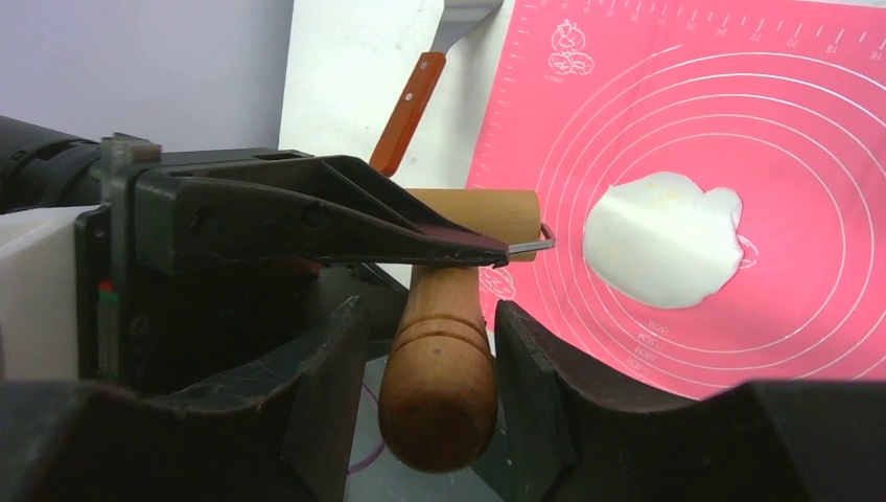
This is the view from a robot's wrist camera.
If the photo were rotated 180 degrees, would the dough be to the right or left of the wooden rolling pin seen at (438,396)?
left
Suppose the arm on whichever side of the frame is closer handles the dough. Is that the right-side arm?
yes
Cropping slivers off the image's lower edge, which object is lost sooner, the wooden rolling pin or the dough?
the wooden rolling pin
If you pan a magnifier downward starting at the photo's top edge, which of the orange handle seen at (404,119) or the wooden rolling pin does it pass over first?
the orange handle
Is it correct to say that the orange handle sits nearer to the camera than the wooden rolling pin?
no
